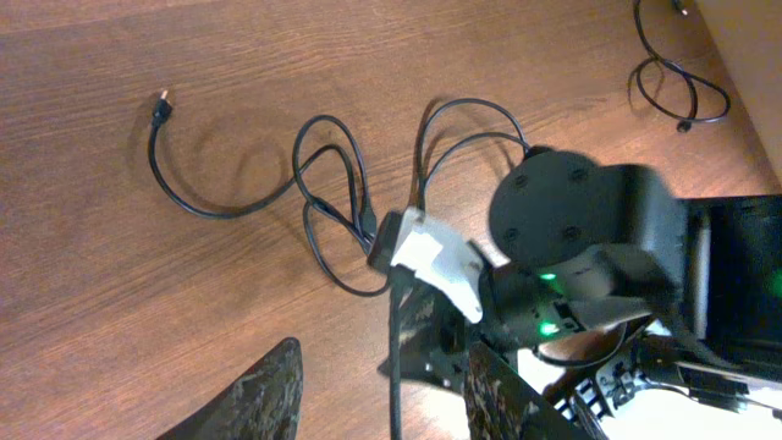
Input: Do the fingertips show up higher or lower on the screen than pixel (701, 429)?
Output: higher
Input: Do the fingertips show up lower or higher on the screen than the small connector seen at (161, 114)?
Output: lower
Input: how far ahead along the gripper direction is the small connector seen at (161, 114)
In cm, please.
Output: about 33.0 cm
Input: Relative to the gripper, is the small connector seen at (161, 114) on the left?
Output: yes
